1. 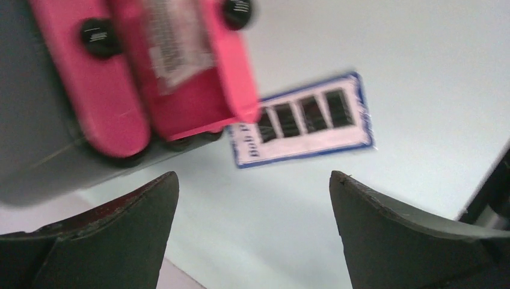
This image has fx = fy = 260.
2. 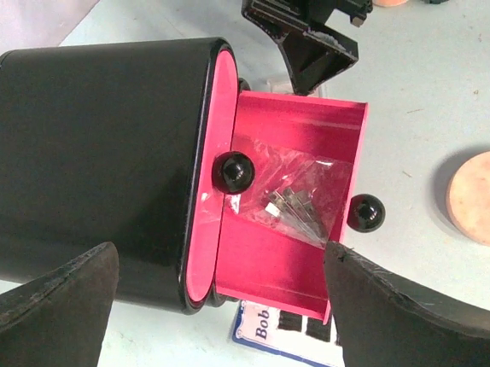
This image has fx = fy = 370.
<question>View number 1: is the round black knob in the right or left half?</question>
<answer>Left.</answer>
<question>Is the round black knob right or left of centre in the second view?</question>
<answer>Right.</answer>
